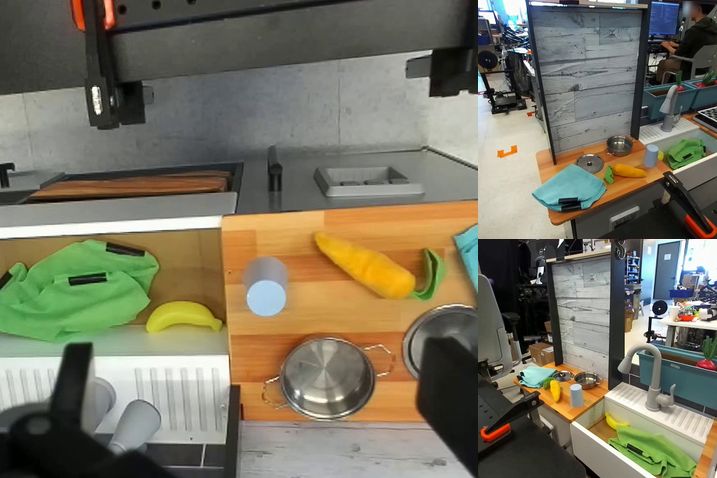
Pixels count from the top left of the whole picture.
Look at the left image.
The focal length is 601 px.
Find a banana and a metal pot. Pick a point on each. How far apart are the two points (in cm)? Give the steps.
Banana: at (182, 315), depth ~ 78.0 cm
Metal pot: at (326, 376), depth ~ 67.9 cm
Difference in the image plane ~ 17.1 cm
Depth difference = 78.0 - 67.9 = 10.1 cm
Straight-line distance = sqrt(difference in the image plane**2 + depth difference**2) = sqrt(17.1**2 + 10.1**2) = 19.9 cm
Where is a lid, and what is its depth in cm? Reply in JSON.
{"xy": [440, 325], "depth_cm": 63.6}
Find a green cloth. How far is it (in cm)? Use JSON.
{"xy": [76, 291], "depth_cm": 78.2}
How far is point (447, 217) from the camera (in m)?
0.607
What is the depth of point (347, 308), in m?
0.651
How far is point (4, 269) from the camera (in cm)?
82.5
